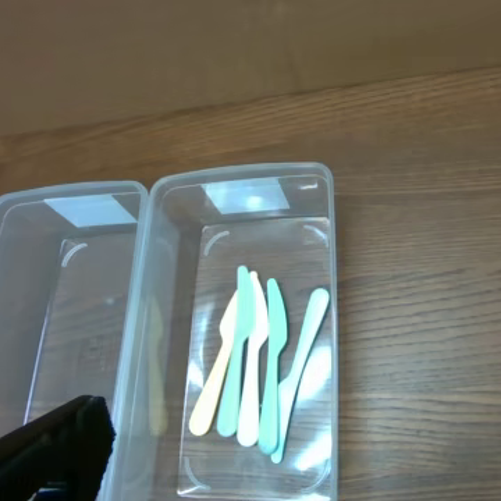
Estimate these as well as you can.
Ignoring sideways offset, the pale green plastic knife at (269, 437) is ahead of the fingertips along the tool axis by 25 cm.
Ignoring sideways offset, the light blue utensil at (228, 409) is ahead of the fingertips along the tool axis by 27 cm.
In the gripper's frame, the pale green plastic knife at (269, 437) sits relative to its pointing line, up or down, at 27 cm down.
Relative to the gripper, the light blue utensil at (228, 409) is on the left.
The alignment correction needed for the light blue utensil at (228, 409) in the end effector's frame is 9 cm to the left and 27 cm down.
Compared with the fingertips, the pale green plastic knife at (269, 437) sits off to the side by 5 cm to the left.
